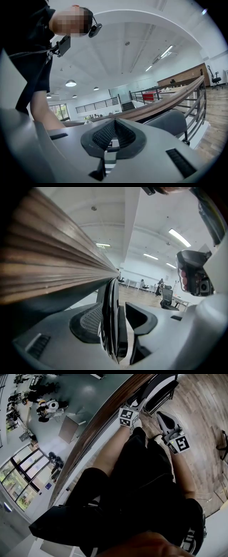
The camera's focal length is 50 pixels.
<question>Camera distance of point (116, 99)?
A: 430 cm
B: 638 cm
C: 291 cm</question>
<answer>B: 638 cm</answer>
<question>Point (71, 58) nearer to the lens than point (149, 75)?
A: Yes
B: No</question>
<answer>A: Yes</answer>
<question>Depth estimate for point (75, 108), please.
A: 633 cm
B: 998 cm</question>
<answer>A: 633 cm</answer>
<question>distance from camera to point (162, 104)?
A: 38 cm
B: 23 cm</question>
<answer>B: 23 cm</answer>
